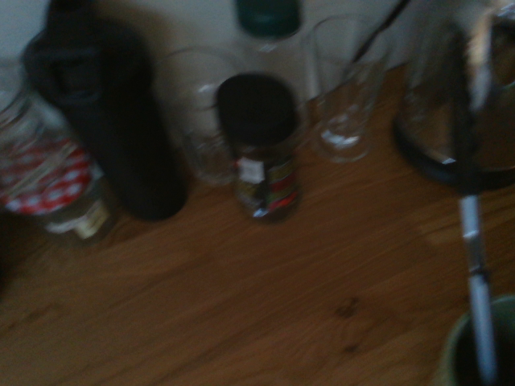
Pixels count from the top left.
Q: Measured against the spice jar seen at [258, 117], does the kettle seen at [484, 23] sit left or right in the frame?
A: right
Q: Is the width of the spice jar seen at [258, 117] under 2 cm?
A: no
Q: Does the spice jar seen at [258, 117] need to move down or up in the image so that it reaches the kettle seen at [484, 23]?
A: up
